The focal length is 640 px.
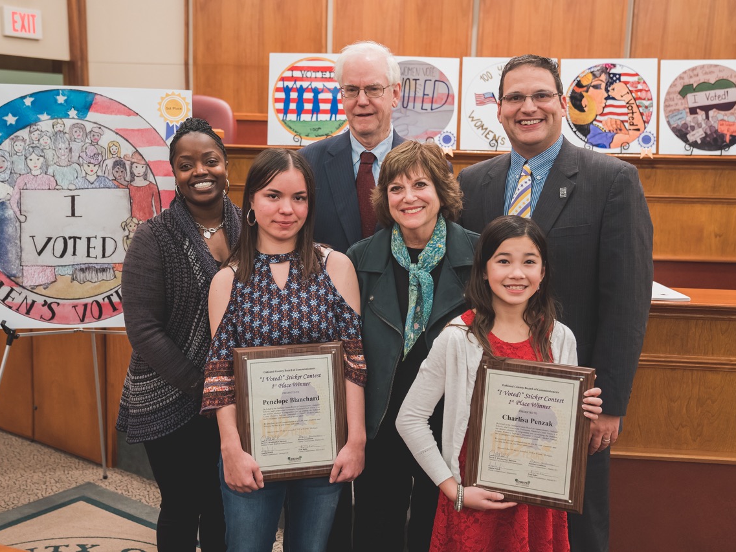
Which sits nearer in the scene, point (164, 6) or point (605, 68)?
point (605, 68)

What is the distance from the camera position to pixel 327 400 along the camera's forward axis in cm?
150

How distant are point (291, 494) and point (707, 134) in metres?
4.21

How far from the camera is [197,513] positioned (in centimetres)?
191

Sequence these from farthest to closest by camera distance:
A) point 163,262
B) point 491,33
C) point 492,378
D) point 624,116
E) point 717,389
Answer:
1. point 491,33
2. point 624,116
3. point 717,389
4. point 163,262
5. point 492,378

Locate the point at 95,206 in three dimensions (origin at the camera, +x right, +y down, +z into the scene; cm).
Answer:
(-104, -27, 243)

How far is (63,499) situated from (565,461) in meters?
2.42

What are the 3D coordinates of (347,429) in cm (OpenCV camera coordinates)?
(-5, 37, 153)

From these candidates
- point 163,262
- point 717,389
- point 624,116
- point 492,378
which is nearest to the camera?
point 492,378

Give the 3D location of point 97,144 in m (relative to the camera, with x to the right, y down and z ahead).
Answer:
(-1.03, -0.50, 2.43)

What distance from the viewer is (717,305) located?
2.14 m

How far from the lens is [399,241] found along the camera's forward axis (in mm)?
1643

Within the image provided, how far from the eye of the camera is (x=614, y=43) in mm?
5536

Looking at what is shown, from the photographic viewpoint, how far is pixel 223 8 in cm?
570

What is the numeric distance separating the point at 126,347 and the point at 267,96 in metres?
3.22

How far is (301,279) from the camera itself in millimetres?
1553

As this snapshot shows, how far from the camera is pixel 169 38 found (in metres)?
5.69

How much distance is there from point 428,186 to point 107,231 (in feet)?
4.70

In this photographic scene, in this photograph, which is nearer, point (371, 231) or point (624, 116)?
point (371, 231)

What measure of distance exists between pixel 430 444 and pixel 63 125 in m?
1.86

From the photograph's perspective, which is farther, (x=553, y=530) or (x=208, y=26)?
(x=208, y=26)

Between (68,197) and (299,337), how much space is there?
4.54 ft

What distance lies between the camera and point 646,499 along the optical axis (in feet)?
7.38
